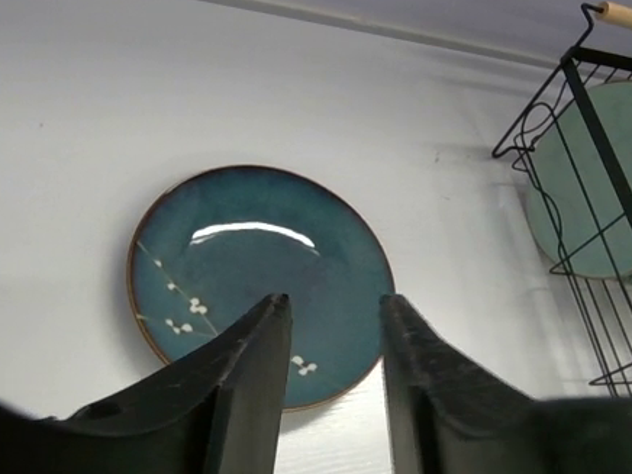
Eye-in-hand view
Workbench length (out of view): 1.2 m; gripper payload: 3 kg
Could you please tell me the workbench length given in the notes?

1.2 m

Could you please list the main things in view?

Two plates, a wire rack, gripper fingers

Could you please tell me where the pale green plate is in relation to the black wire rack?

The pale green plate is in the black wire rack.

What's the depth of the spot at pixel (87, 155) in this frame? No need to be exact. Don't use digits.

Forty-seven centimetres.

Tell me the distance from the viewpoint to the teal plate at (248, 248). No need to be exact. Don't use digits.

Forty-seven centimetres.

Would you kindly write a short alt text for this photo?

A robot gripper reaches toward a dark teal plate with white floral details on a white surface, beside a black wire rack.

